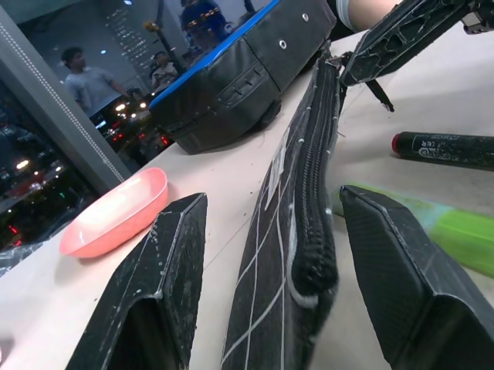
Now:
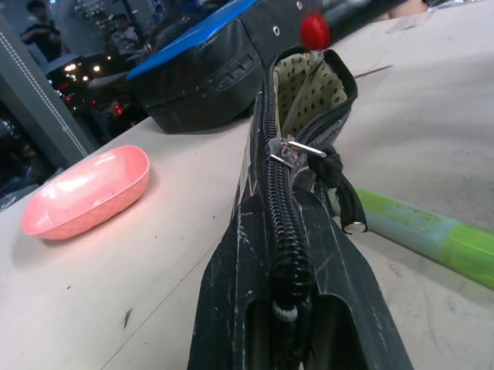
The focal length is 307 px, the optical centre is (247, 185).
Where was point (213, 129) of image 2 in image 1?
[230, 145]
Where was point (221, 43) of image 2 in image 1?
[227, 63]
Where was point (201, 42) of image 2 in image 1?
[207, 65]
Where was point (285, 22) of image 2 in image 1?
[292, 35]
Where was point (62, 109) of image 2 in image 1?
[103, 143]
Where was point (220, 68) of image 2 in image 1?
[227, 87]
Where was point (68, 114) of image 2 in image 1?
[108, 148]
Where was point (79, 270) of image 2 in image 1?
[105, 284]
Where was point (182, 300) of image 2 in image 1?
hidden
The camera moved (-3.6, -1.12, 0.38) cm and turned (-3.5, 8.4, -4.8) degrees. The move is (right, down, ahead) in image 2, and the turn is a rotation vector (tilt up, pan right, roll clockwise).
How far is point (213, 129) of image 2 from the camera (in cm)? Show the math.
Same point in image 1: (230, 145)
Lens distortion: small
Without the rotation = (230, 145) rotated by (3.5, -8.4, 4.8) degrees = (188, 122)
Disparity in x = 188 − 213 = -25 px
Pixels from centre = 188 − 247 = -59 px
Depth = (focal length × move right − pixels from centre × move ahead) ÷ disparity = (307 × (-3.6) − (-59) × 0.38) ÷ (-25) = (-1105.2 − (-22.42)) ÷ (-25) = -1082.78 ÷ (-25) = 43.3 cm
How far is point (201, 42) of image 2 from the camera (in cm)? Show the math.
Same point in image 1: (207, 65)
Lens distortion: small
Without the rotation = (207, 65) rotated by (3.5, -8.4, 4.8) degrees = (170, 34)
Disparity in x = 170 − 201 = -31 px
Pixels from centre = 170 − 247 = -77 px
Depth = (focal length × move right − pixels from centre × move ahead) ÷ disparity = (307 × (-3.6) − (-77) × 0.38) ÷ (-31) = (-1105.2 − (-29.26)) ÷ (-31) = -1075.94 ÷ (-31) = 34.7 cm
